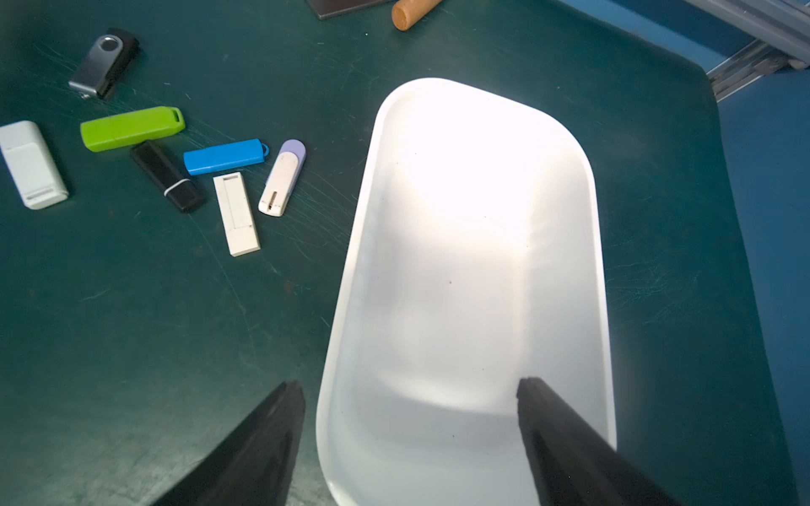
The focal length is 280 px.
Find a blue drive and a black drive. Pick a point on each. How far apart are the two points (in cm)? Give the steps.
Blue drive: at (224, 156), depth ≈ 21.8 cm
Black drive: at (168, 176), depth ≈ 20.4 cm
Difference across the image ≈ 3.6 cm
Depth difference = 21.8 - 20.4 = 1.4 cm
Total distance = sqrt(difference across the image^2 + depth difference^2) = sqrt(3.6^2 + 1.4^2) = 3.9 cm
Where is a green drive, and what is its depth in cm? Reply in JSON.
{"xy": [130, 127], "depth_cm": 20.6}
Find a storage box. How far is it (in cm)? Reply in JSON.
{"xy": [460, 285], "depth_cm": 23.9}
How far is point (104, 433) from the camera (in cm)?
16.2
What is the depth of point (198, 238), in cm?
20.4
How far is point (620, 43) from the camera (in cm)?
40.6
